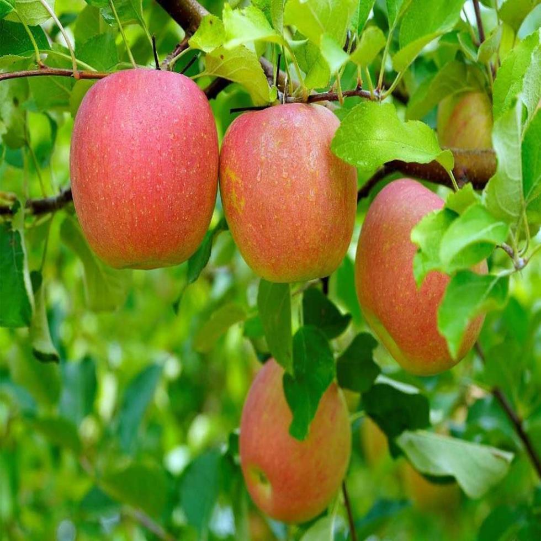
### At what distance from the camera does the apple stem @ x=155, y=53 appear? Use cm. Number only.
58.4

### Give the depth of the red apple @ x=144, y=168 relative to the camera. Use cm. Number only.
55.7

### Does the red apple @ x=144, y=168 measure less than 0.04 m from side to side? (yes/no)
no

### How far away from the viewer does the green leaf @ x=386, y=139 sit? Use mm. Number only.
548

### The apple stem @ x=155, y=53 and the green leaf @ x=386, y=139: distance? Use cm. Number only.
12.2

